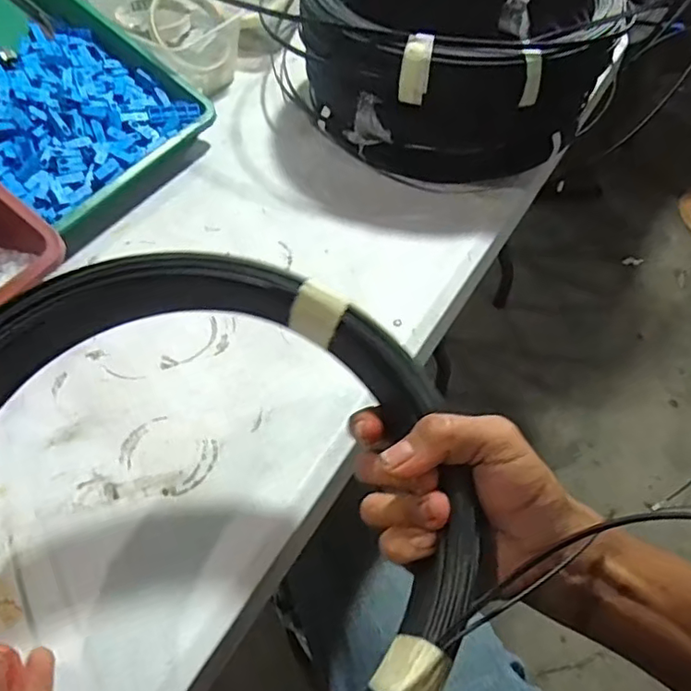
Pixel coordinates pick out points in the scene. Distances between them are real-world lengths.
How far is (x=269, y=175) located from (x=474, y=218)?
0.203 metres

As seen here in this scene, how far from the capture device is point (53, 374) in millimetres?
421

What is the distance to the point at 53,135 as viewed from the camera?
528 mm

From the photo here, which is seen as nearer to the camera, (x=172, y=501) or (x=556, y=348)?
(x=172, y=501)

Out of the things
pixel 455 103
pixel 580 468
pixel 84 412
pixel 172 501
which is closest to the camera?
pixel 172 501

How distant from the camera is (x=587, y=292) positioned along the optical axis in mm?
1438

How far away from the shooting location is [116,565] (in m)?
0.337

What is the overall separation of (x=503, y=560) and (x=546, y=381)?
47.70 inches

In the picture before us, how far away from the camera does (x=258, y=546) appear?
34.7 cm

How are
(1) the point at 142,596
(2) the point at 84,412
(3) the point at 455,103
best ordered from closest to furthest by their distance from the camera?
1. (1) the point at 142,596
2. (2) the point at 84,412
3. (3) the point at 455,103

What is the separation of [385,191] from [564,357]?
3.278 ft

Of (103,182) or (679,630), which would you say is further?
(103,182)

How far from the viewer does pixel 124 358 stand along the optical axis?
43.6 cm

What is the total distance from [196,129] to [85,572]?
0.425m

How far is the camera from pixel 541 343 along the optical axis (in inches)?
56.33

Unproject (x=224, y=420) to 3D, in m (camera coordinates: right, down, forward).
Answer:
(-0.086, 0.054, 0.401)

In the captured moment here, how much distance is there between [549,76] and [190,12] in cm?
39.4

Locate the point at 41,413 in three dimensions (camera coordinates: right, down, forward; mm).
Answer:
(-217, 49, 401)

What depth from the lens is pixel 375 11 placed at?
739mm

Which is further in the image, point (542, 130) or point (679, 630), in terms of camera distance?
point (542, 130)

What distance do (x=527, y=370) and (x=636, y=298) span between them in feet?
1.025

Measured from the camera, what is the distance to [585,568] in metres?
0.273

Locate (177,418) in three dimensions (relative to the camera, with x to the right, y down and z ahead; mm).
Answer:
(-120, 52, 404)
